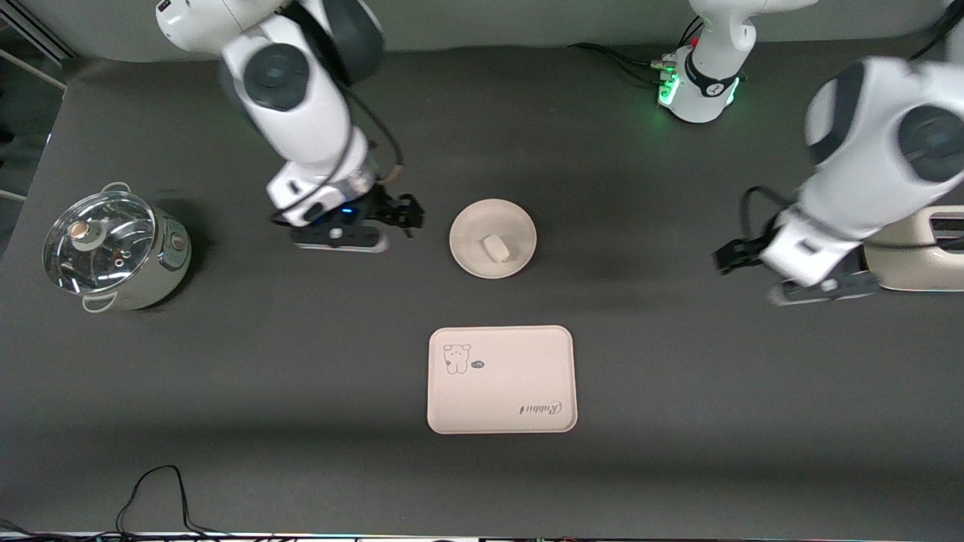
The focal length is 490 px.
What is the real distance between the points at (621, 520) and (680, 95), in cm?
95.9
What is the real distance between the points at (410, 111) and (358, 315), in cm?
54.9
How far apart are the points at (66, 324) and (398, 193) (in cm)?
80.8
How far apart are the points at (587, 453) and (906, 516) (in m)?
0.585
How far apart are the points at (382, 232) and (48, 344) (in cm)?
78.4
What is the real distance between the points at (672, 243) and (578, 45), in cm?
60.7
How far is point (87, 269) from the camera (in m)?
1.110
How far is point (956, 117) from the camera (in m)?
0.412
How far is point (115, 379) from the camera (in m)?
1.068
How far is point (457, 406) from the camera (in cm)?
101.2
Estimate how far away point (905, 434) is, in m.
0.954
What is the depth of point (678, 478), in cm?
94.8
